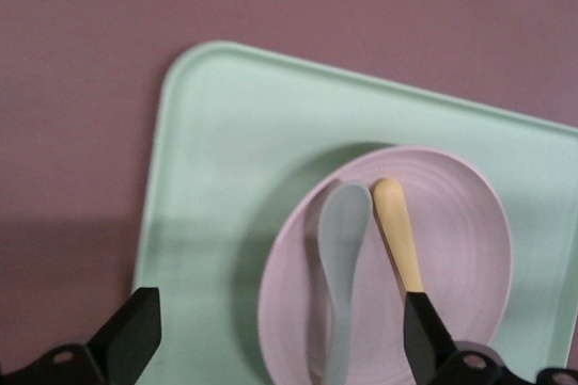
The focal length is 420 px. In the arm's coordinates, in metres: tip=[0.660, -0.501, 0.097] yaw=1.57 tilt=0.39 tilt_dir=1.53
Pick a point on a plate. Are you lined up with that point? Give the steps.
Plate: pixel (461, 228)
Where the gripper would land: (233, 246)
Error right in the picture ~ 0.164 m
Error up in the picture ~ -0.006 m (as if seen from straight overhead; perspective puts the point's pixel above the landing spot)
Picture right, in the arm's axes = (cos(yaw), sin(yaw)) = (cos(1.57), sin(1.57)) = (0.001, 1.000)
Picture up, in the arm's axes = (-sin(yaw), cos(yaw)) = (-1.000, 0.001)
Move = error right * picture right + error up * picture up = 0.164 * (0.001, 1.000) + (-0.006) * (-1.000, 0.001) = (0.006, 0.164) m
New position = tip + move = (0.660, -0.501) + (0.006, 0.164) = (0.666, -0.337) m
Distance to move = sqrt(0.006**2 + 0.164**2) = 0.164 m
Lined up (within 0.02 m)? 0.164 >= 0.02, so no
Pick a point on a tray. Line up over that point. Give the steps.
Tray: pixel (256, 124)
Where the gripper would land: (233, 246)
Error right in the picture ~ 0.017 m
Error up in the picture ~ 0.074 m
Picture right, in the arm's axes = (cos(yaw), sin(yaw)) = (cos(1.57), sin(1.57)) = (0.001, 1.000)
Picture up, in the arm's axes = (-sin(yaw), cos(yaw)) = (-1.000, 0.001)
Move = error right * picture right + error up * picture up = 0.017 * (0.001, 1.000) + 0.074 * (-1.000, 0.001) = (-0.074, 0.017) m
New position = tip + move = (0.660, -0.501) + (-0.074, 0.017) = (0.586, -0.484) m
Distance to move = sqrt((-0.074)**2 + 0.017**2) = 0.076 m
Already lined up (within 0.02 m)? 0.076 >= 0.02, so no
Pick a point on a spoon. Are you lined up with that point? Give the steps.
Spoon: pixel (346, 209)
Where the gripper would land: (233, 246)
Error right in the picture ~ 0.068 m
Error up in the picture ~ 0.020 m
Picture right, in the arm's axes = (cos(yaw), sin(yaw)) = (cos(1.57), sin(1.57)) = (0.001, 1.000)
Picture up, in the arm's axes = (-sin(yaw), cos(yaw)) = (-1.000, 0.001)
Move = error right * picture right + error up * picture up = 0.068 * (0.001, 1.000) + 0.020 * (-1.000, 0.001) = (-0.020, 0.068) m
New position = tip + move = (0.660, -0.501) + (-0.020, 0.068) = (0.640, -0.433) m
Distance to move = sqrt((-0.020)**2 + 0.068**2) = 0.071 m
Lined up (within 0.02 m)? 0.071 >= 0.02, so no
